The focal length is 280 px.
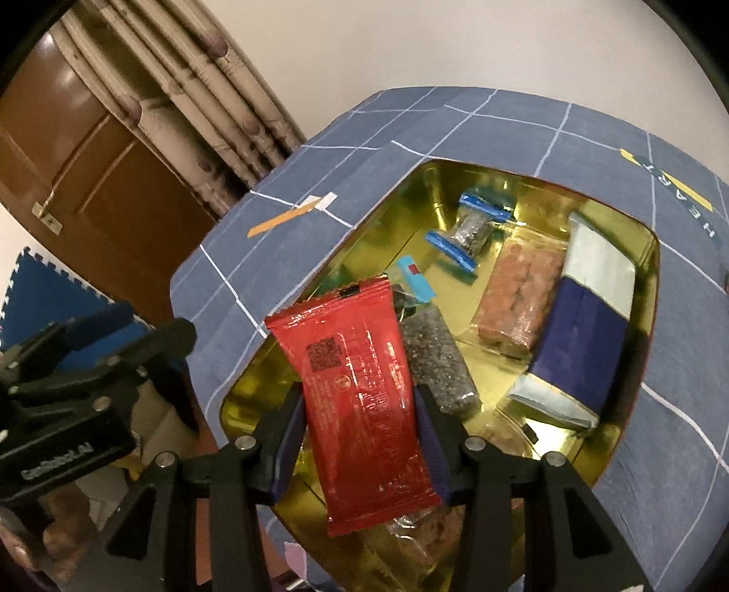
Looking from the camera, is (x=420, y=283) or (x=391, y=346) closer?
(x=391, y=346)

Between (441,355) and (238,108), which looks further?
(238,108)

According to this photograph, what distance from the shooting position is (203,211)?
101.7cm

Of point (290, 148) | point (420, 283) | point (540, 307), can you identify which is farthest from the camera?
point (290, 148)

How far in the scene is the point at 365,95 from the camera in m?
0.579

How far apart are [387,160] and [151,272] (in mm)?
1220

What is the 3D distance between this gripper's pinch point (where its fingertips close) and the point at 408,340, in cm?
4.9

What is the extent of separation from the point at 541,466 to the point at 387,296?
3.58 inches

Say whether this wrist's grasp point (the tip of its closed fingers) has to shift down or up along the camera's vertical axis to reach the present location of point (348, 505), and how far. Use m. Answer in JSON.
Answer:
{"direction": "down", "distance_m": 0.049}

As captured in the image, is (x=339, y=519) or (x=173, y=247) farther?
(x=173, y=247)

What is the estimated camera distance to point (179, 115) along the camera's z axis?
68.4 cm

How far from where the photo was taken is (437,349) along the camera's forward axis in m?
0.155

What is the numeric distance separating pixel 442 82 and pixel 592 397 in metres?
0.592

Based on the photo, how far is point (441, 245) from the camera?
0.672 feet

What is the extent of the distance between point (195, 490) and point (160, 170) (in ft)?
4.029

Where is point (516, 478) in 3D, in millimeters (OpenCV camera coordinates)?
(47, 49, 63)

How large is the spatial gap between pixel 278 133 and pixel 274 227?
2.865 feet

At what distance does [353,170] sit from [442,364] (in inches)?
12.15

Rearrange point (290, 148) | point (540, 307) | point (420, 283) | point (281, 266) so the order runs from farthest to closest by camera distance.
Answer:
point (290, 148), point (281, 266), point (420, 283), point (540, 307)

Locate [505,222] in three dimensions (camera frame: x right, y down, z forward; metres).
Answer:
(0.119, -0.074, 0.199)

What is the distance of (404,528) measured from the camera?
13.1 centimetres

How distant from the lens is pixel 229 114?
797 mm

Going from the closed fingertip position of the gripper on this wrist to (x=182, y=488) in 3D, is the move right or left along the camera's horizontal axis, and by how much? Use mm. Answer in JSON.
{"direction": "left", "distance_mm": 54}

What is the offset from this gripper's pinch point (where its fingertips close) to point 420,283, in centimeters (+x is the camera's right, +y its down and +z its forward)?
(4.0, -5.6, 5.9)

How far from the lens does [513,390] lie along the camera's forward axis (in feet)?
0.425

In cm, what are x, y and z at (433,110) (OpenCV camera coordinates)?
(12.1, -33.3, 36.2)

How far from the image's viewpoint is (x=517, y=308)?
0.161 meters
